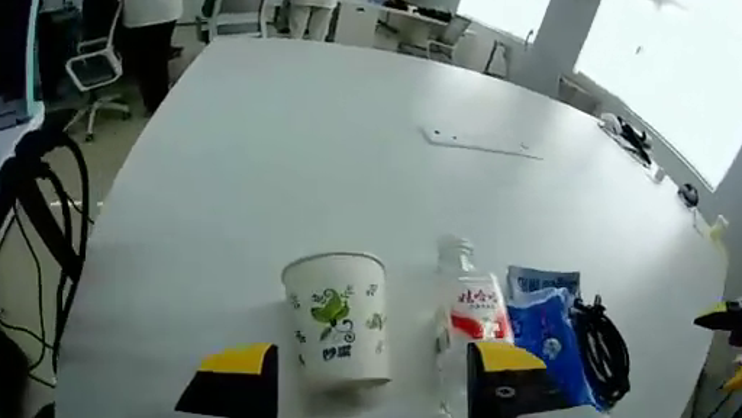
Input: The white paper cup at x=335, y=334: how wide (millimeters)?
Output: Close to 56 mm.
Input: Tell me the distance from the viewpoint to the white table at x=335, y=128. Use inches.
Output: Roughly 17.4 in from the viewpoint.
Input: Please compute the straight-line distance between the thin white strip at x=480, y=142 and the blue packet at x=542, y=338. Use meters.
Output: They're about 0.399 m apart.
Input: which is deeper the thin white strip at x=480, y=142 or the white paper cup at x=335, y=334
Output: The thin white strip is the more distant one.
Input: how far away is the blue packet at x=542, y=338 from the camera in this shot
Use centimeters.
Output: 21.7 cm, roughly.
